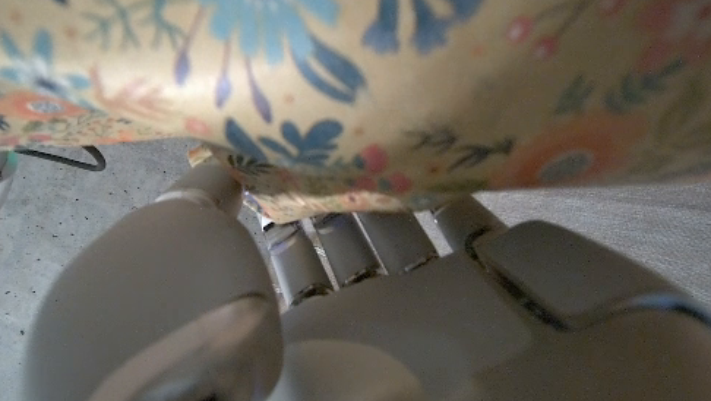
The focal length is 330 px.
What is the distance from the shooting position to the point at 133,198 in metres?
0.759

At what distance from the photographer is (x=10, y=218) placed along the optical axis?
63.2 centimetres

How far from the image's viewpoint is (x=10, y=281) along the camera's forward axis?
650 millimetres

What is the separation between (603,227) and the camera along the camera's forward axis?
1.196ft

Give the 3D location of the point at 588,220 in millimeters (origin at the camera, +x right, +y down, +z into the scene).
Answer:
(247, 19, 377)

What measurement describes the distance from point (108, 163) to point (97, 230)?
0.153 m

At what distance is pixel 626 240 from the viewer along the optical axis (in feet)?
1.139

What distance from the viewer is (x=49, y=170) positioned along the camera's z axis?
654 millimetres

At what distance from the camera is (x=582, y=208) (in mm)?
384

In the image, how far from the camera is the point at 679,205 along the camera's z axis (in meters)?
0.327

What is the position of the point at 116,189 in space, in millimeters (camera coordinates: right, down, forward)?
(-582, -24, 733)

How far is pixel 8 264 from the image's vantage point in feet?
2.105

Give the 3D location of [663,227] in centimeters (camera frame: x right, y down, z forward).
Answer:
(28.1, 2.3, 33.0)

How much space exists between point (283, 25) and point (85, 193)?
2.943ft
